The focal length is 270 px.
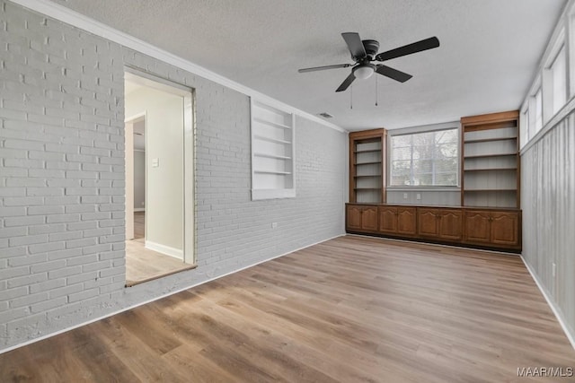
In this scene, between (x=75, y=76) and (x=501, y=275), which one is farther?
(x=501, y=275)

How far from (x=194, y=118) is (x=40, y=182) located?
1.66m

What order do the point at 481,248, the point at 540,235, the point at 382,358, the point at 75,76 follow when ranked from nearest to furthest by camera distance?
the point at 382,358 → the point at 75,76 → the point at 540,235 → the point at 481,248

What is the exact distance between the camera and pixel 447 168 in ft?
19.3

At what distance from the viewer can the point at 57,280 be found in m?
2.22

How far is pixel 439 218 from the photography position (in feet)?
18.2

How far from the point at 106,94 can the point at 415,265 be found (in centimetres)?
450

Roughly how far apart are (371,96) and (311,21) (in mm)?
2191

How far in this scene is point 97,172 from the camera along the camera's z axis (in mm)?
2463

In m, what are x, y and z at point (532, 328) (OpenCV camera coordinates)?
(2.07, 1.16, 2.26)

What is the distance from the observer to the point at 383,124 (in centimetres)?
609

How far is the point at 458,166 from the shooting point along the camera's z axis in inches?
225

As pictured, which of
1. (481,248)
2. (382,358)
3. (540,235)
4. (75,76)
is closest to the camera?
(382,358)

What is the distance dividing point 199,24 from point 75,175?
1741 mm

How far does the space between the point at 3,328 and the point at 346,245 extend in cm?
488

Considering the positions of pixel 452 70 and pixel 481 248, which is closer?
pixel 452 70

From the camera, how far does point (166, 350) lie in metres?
1.99

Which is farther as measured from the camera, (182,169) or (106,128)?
(182,169)

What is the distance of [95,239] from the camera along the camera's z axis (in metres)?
2.45

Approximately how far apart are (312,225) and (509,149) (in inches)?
163

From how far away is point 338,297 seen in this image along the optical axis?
2.94m

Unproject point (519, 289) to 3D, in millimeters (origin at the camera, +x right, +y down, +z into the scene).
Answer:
(2723, 1148, 3131)

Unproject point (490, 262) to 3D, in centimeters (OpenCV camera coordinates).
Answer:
(327, 114, 430)
